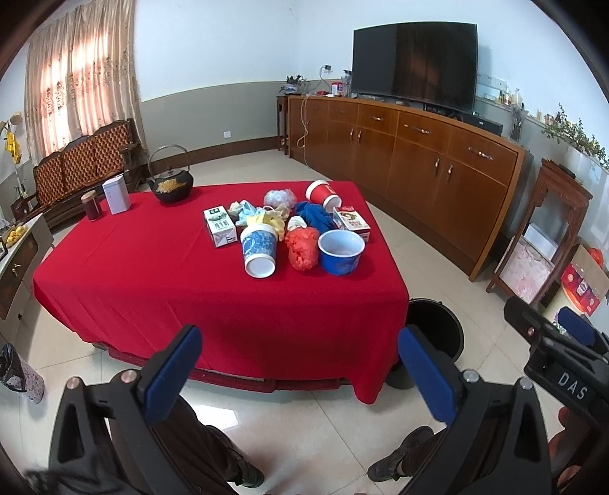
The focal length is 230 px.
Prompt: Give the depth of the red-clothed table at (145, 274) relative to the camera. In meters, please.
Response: Approx. 0.427 m

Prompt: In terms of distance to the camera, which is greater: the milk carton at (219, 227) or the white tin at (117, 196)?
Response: The white tin

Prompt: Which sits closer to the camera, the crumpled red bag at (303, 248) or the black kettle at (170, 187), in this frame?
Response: The crumpled red bag

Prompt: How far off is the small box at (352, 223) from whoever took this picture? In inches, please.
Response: Approx. 19.7 in

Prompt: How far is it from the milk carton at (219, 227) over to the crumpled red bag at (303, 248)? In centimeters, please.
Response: Approx. 20.6 cm

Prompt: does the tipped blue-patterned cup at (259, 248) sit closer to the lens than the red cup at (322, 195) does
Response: Yes

